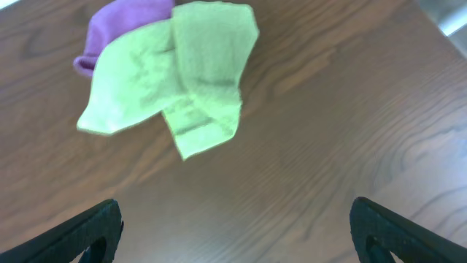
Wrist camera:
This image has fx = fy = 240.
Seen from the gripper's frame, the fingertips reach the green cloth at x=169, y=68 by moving 82 millimetres left, 17 millimetres up and 241 millimetres forward.
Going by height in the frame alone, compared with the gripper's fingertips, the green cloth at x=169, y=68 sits higher.
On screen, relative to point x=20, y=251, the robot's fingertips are higher.
